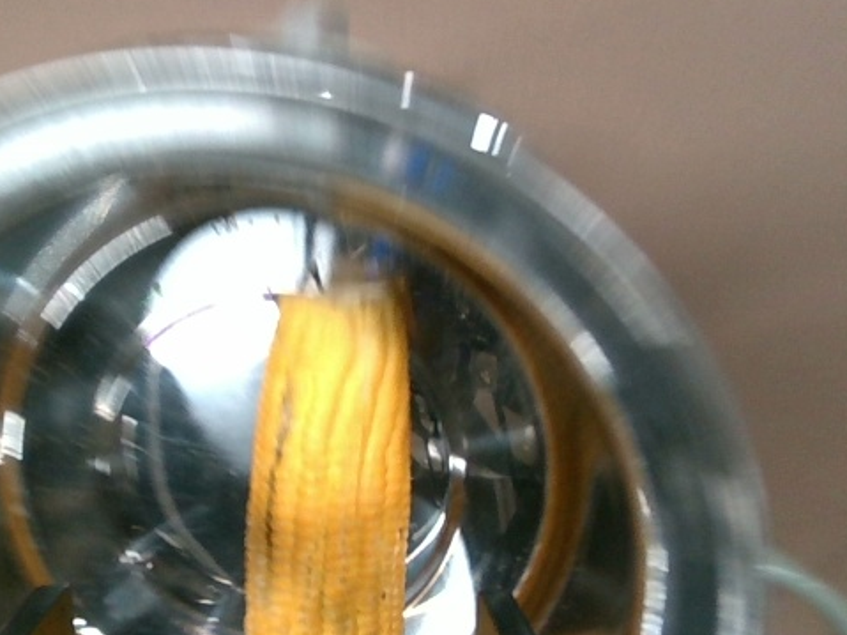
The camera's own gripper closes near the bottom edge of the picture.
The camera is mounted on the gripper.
How much more must the gripper move forward for its fingers to be level with the corn? Give it in meters.
About 0.016 m

Which side of the fingers is the corn on, and how far over? Give it in meters.
Right: 0.013 m

